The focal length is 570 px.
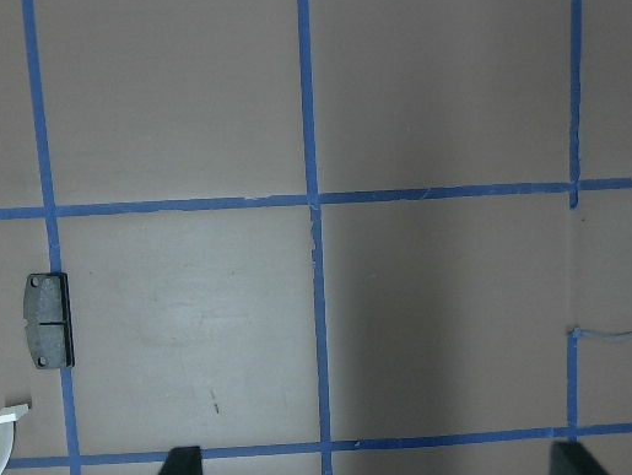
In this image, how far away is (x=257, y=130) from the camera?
518 millimetres

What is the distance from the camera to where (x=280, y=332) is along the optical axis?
53.5cm

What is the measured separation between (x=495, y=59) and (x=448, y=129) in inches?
2.93

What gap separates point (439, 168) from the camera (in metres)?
0.523

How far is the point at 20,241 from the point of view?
0.525 m

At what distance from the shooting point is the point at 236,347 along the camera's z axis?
53.6cm

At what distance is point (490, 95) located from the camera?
51.7cm

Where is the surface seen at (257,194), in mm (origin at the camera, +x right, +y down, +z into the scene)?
(-54, -39, 523)

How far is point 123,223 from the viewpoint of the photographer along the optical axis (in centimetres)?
52.5

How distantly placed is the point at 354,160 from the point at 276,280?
0.132m

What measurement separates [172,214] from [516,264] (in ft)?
1.059

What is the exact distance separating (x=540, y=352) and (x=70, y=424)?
45.3 centimetres

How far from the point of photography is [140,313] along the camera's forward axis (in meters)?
0.532

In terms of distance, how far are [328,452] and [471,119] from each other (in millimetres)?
342

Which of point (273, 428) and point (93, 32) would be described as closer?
point (93, 32)

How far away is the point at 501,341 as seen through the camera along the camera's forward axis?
0.538 meters

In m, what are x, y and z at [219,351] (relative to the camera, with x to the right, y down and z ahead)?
(-0.091, 0.108, 0.536)

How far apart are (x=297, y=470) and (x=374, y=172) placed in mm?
296

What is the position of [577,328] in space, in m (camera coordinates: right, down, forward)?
(0.250, 0.087, 0.537)
